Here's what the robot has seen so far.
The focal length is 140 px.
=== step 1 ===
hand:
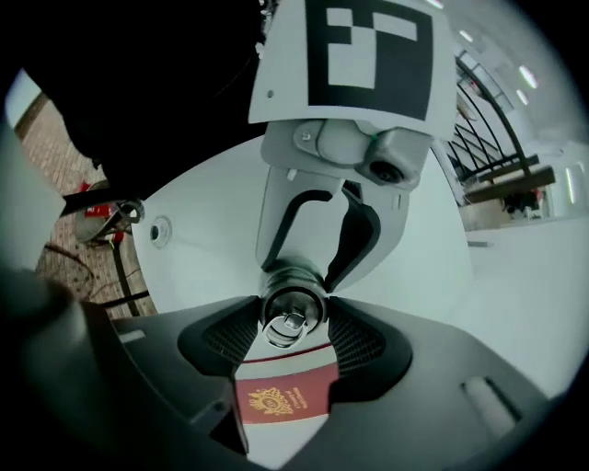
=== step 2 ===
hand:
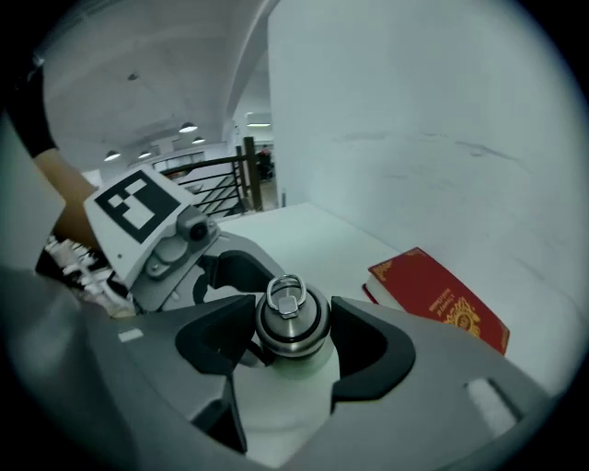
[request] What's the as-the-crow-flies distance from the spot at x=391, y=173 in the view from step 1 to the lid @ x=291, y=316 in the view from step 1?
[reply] 10.6 cm
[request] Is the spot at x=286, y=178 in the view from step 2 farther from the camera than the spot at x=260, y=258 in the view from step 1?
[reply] Yes
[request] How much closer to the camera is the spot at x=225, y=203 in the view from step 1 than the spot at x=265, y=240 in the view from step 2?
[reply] 16.6 cm
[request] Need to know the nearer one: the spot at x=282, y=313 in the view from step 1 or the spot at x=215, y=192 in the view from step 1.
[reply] The spot at x=282, y=313 in the view from step 1
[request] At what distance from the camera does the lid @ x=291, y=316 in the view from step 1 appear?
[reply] 7.8 cm
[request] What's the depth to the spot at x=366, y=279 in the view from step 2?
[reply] 25.8 cm
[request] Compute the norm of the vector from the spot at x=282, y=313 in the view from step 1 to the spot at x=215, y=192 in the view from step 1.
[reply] 23.3 cm
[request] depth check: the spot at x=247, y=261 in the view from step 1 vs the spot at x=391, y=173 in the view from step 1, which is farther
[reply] The spot at x=247, y=261 in the view from step 1
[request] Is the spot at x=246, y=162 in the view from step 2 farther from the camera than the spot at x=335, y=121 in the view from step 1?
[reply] Yes
